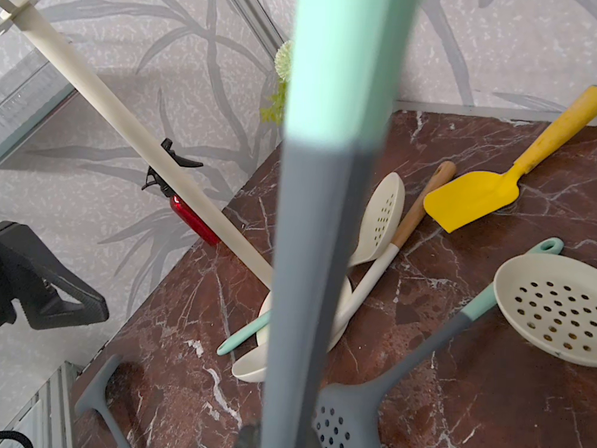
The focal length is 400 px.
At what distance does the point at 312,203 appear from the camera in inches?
1.54

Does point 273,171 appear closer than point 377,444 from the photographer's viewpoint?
No

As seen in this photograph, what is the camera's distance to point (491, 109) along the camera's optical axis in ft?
1.808

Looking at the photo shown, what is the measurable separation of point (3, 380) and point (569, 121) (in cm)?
97.0

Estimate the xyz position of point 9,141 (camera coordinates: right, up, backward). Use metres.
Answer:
(-0.439, 0.116, -0.579)

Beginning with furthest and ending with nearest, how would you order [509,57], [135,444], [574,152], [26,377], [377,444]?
1. [26,377]
2. [135,444]
3. [509,57]
4. [574,152]
5. [377,444]

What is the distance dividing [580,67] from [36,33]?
20.46 inches

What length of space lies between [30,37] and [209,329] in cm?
42.1

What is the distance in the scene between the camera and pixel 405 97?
2.253ft

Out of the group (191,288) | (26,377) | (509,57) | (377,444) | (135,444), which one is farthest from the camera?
(26,377)

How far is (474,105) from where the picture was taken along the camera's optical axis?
1.926ft

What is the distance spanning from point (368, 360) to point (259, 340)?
0.510 ft

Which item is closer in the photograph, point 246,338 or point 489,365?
point 489,365

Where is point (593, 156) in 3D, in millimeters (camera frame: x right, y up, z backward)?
(294, 64, -420)

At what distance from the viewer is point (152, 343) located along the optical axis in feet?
2.152

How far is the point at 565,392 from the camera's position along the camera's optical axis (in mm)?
319

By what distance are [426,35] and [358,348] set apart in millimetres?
397

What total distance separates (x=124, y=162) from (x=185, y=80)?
189 millimetres

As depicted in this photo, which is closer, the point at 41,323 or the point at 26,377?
the point at 41,323

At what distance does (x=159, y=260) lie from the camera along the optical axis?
836 mm

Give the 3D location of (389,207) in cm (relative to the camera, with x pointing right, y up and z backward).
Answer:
(10.4, 1.8, -47.9)

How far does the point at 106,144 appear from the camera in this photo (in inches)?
28.44

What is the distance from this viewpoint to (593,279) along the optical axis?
1.132ft
